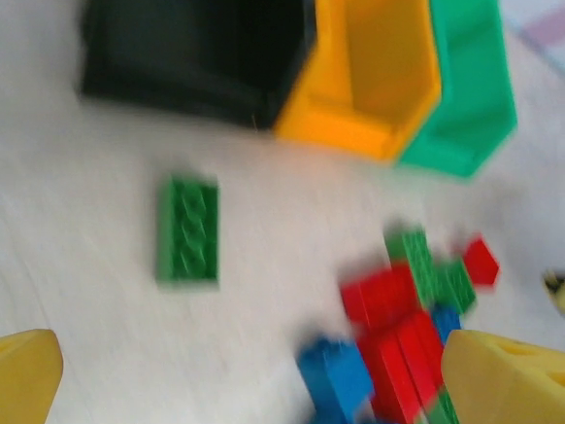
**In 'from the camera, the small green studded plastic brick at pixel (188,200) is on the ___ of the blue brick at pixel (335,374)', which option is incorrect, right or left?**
right

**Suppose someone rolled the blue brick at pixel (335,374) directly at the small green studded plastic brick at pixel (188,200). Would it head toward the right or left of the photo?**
left

